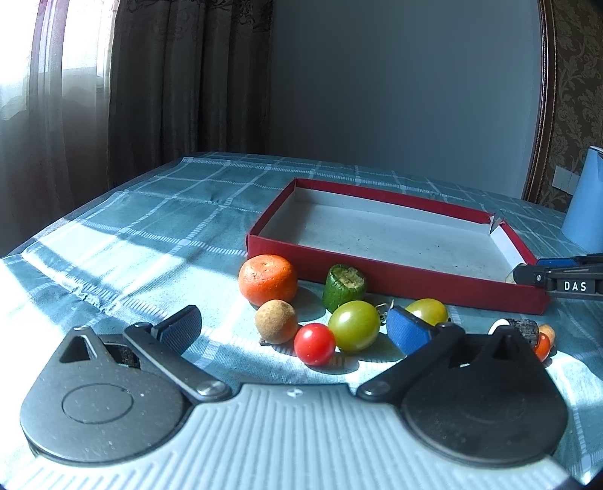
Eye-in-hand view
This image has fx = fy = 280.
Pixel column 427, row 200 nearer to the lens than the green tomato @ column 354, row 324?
No
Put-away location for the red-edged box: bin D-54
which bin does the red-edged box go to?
Bin D-54
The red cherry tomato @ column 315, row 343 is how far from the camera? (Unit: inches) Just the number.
6.1
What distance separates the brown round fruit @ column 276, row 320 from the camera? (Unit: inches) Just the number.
6.7
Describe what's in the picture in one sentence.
A gripper is over a blue checked cloth with a shallow red-edged box and some small fruits and vegetables in front of it, with curtains in the background.
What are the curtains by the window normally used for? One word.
Shading
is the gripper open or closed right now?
It's open
